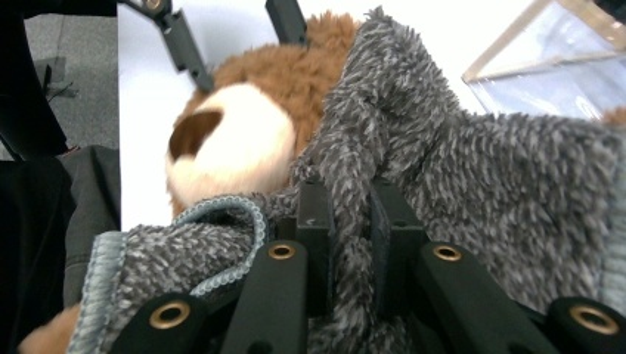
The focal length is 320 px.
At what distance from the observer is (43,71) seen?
1.177 m

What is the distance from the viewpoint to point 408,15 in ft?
1.178

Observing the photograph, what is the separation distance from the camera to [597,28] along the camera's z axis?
368mm

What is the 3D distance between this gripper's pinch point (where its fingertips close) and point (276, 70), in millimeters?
78

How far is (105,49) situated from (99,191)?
126.3 centimetres

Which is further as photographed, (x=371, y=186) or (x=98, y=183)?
(x=98, y=183)

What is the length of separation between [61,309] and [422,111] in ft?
1.027

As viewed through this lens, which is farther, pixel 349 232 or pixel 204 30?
pixel 204 30

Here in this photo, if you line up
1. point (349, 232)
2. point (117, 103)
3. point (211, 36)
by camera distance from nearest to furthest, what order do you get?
1. point (349, 232)
2. point (211, 36)
3. point (117, 103)

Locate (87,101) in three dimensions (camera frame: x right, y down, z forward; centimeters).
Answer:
(-80.5, -27.2, 114.0)

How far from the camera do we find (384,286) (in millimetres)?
75

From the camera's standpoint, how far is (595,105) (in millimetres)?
299

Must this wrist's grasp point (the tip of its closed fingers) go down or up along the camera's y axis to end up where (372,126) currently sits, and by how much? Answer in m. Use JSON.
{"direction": "up", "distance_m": 0.022}

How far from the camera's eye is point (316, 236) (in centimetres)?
7.2

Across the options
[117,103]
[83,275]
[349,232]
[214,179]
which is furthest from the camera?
[117,103]

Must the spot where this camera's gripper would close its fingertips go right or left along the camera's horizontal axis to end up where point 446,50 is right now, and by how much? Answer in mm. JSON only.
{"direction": "right", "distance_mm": 130}

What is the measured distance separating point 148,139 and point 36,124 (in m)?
0.289

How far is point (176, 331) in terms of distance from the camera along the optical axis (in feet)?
0.166

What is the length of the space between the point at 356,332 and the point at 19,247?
31.7 cm

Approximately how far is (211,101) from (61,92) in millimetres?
1345

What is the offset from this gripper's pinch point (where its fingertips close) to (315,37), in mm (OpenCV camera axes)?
(-8, -78, 53)

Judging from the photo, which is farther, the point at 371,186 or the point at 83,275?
the point at 83,275

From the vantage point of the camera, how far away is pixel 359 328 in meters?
0.075

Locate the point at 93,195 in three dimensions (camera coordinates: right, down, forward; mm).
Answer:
(-218, 18, 317)

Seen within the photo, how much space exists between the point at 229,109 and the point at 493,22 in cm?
36.0

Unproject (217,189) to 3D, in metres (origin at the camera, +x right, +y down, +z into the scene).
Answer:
(-0.038, 0.005, 0.129)

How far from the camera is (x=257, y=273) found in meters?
0.062
